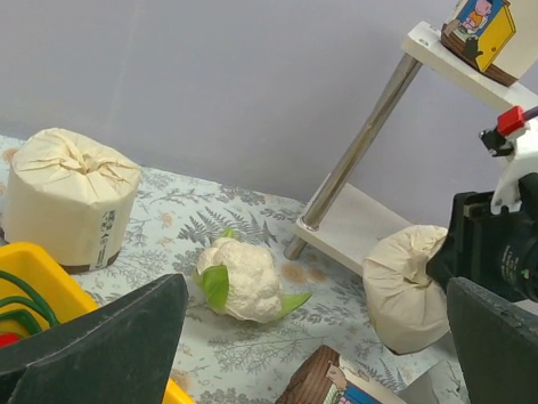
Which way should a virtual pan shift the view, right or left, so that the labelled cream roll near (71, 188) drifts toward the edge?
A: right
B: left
A
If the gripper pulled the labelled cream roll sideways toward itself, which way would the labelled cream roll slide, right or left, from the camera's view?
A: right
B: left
A
